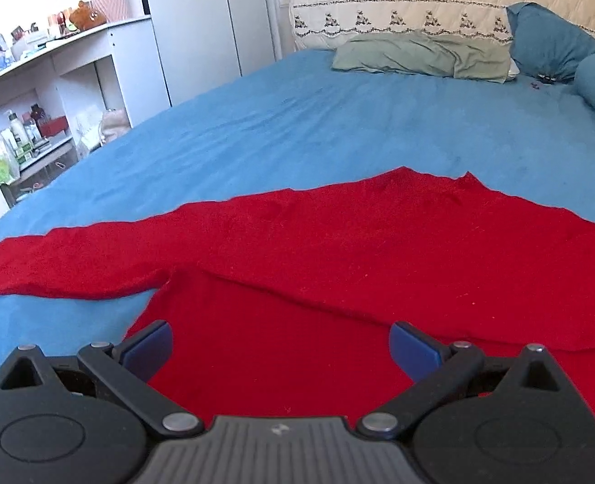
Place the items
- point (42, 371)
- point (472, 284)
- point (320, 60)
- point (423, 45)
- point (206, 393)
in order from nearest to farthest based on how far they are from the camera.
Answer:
1. point (42, 371)
2. point (206, 393)
3. point (472, 284)
4. point (423, 45)
5. point (320, 60)

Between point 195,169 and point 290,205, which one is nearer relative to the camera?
point 290,205

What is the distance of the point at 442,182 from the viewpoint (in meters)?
0.368

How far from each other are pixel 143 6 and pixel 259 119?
68.2 cm

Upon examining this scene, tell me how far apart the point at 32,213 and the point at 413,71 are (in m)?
1.105

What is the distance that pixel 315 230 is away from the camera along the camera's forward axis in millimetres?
313

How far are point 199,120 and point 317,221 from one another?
0.493 meters

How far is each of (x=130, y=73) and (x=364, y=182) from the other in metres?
0.840

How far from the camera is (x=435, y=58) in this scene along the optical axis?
92.4cm

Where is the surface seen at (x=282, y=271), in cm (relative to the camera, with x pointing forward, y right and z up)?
(27.3, -1.2, -2.3)

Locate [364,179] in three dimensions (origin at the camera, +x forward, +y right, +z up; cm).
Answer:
(40.6, 8.3, 7.7)

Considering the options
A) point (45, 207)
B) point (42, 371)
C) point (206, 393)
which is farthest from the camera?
point (45, 207)

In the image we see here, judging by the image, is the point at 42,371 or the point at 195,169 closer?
the point at 42,371

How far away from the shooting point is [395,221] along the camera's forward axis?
1.024 ft

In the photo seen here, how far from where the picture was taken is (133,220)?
1.258 ft

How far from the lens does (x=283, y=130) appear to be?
0.591 metres

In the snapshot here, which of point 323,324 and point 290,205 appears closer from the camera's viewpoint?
point 323,324

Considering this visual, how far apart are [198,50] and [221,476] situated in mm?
1345

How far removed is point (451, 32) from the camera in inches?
44.44

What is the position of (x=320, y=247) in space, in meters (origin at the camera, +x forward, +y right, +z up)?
(0.293, 0.020, -0.005)

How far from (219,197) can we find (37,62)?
98.4cm

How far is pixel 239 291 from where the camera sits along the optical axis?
0.263m

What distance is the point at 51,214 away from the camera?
0.425 meters
